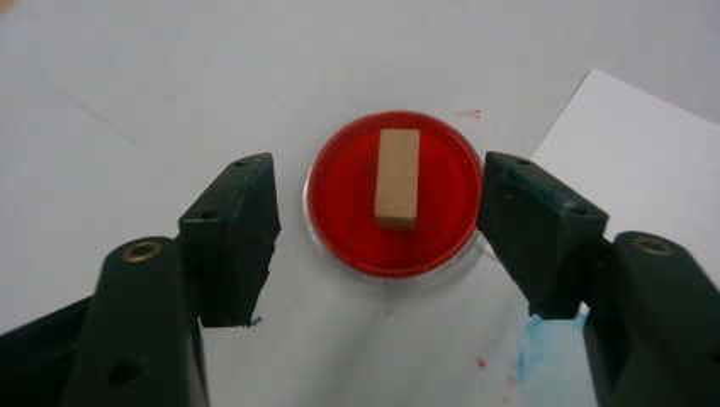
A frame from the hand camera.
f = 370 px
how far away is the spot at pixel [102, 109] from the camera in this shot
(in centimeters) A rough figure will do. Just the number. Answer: 21
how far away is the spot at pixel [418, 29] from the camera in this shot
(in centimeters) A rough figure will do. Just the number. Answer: 20
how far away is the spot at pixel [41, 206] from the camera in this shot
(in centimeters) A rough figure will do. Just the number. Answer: 19
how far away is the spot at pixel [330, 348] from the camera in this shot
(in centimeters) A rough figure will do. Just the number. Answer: 15
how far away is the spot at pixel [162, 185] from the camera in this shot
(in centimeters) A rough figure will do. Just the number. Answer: 19
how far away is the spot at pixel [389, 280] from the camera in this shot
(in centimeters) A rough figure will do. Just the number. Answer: 16
